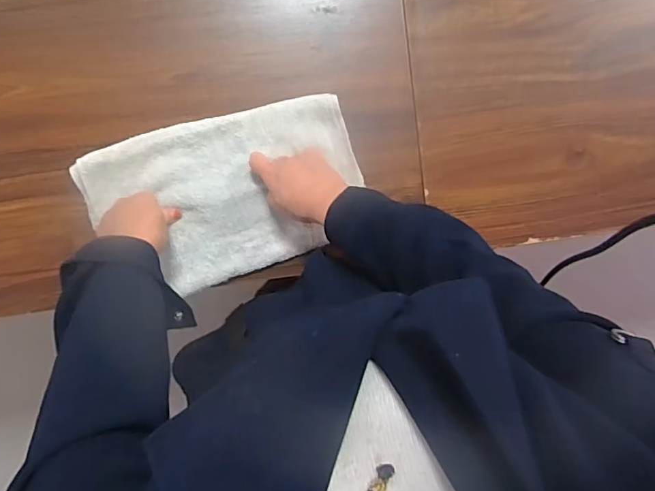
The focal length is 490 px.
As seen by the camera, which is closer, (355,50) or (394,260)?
(394,260)

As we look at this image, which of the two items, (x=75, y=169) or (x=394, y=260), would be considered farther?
(x=75, y=169)

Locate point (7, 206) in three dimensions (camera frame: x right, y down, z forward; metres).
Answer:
(-0.422, -0.052, 0.650)

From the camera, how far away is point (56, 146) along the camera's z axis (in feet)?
2.138

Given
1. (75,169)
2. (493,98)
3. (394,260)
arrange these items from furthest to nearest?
(493,98) → (75,169) → (394,260)

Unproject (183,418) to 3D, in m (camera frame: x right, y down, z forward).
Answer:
(-0.079, 0.095, 0.269)

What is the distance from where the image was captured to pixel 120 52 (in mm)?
627

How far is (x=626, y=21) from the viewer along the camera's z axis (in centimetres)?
68.9

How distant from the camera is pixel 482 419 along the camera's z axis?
0.216 meters

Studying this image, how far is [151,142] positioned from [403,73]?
34.4 cm

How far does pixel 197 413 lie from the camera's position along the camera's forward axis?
0.888ft

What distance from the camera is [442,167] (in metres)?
0.675

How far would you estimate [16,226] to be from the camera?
645 millimetres

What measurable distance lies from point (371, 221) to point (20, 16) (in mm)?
514

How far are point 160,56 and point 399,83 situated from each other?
31.5cm

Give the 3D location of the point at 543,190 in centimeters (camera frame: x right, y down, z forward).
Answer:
(30.1, -7.7, 68.2)

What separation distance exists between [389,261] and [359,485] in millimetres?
241

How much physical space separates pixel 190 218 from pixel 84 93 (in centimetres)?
20.9

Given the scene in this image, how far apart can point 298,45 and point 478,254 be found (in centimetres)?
40.4

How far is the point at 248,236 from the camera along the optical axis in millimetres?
659

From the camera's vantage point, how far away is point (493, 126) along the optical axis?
2.222ft

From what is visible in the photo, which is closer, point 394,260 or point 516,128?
point 394,260

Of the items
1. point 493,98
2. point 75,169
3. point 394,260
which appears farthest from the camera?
point 493,98
